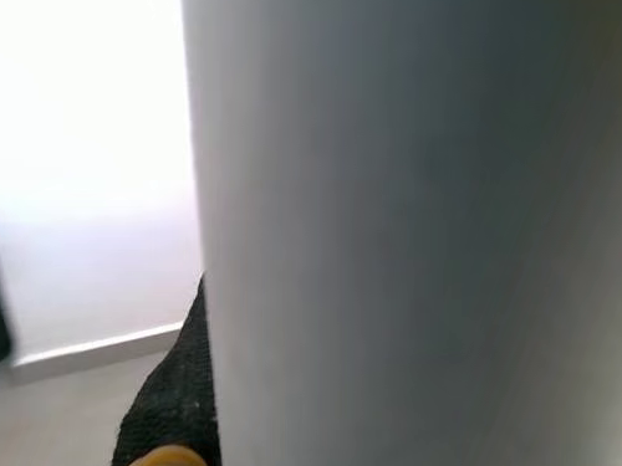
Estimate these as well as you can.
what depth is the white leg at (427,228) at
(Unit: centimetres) around 5.8 cm
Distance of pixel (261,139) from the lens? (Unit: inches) around 2.4 in
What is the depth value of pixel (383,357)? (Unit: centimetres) around 6.1 cm
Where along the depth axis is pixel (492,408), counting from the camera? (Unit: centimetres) around 6.2 cm
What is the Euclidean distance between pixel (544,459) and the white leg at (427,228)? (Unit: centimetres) around 3.4 cm
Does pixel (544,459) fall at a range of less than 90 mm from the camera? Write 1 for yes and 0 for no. 1
